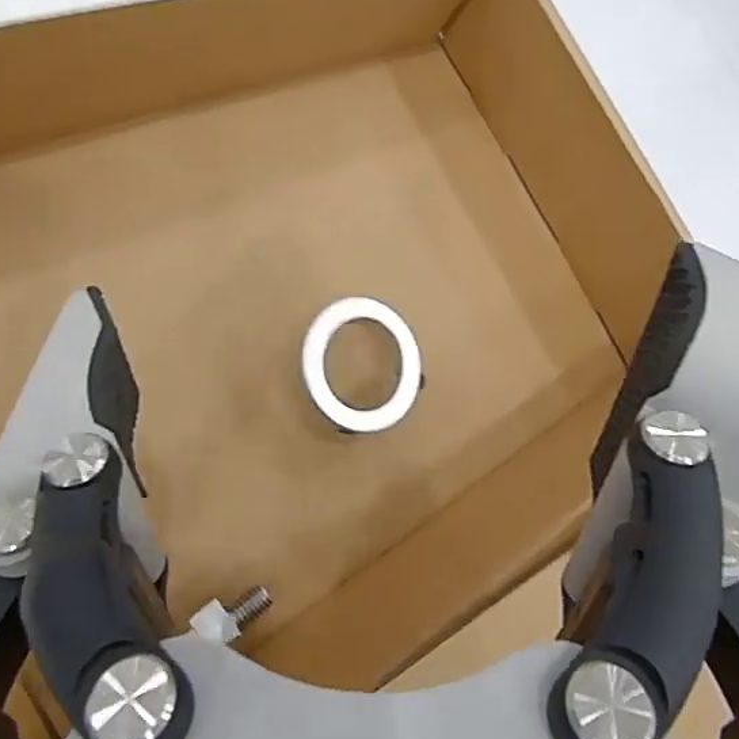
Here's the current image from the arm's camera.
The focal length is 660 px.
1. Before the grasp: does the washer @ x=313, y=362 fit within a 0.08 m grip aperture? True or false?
True
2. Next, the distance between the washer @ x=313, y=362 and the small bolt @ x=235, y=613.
I'd say 0.089 m.
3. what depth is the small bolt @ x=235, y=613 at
Roughly 0.222 m from the viewpoint.
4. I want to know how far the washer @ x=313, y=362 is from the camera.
Depth: 0.257 m.
